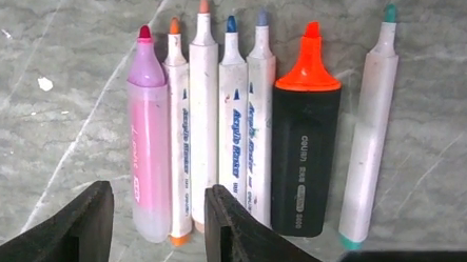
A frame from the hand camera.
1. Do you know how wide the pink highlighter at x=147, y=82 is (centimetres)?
About 1.7 centimetres
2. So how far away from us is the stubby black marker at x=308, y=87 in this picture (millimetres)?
About 188 millimetres
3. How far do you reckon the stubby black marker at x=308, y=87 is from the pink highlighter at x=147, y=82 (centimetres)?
About 6.8 centimetres
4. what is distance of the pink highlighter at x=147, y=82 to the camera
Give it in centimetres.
About 19.8 centimetres
